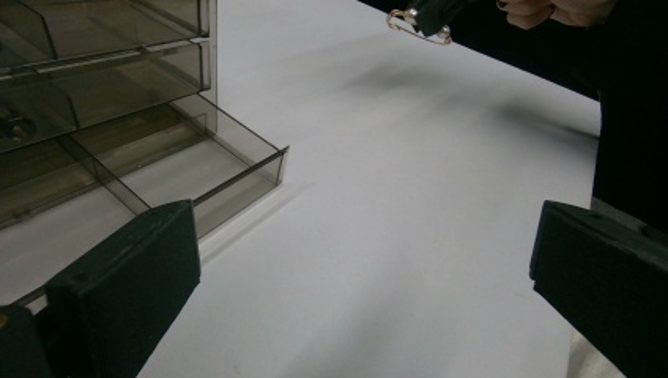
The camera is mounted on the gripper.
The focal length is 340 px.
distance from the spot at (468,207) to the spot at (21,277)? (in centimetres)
25.9 cm
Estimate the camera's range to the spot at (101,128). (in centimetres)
18.7 cm
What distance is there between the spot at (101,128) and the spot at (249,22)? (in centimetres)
29.4 cm
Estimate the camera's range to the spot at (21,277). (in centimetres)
14.7 cm
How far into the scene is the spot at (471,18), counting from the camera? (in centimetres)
55.8 cm
